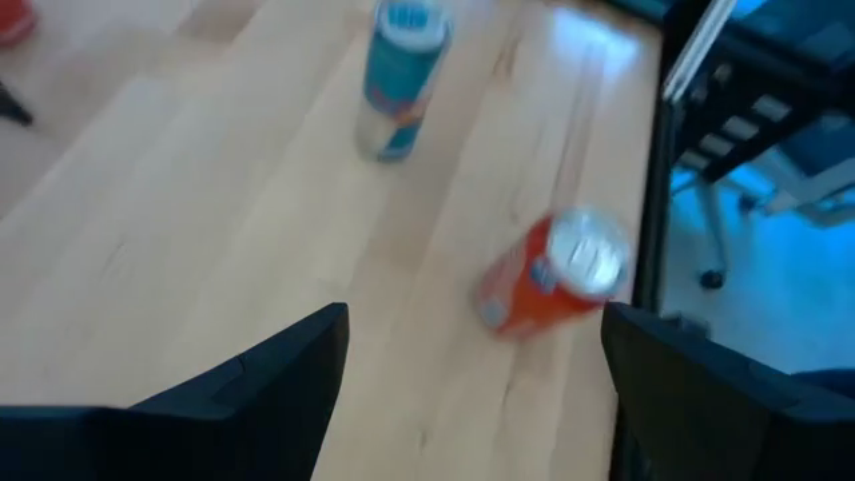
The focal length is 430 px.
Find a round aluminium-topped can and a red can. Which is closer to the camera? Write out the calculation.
Round aluminium-topped can: at (410, 39), depth: about 26.6 cm
Red can: at (559, 273), depth: about 23.9 cm
Compare the depths: 23.9 < 26.6
Closer: red can
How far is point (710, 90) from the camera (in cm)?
59.2
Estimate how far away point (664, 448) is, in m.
0.081
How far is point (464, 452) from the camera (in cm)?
30.7
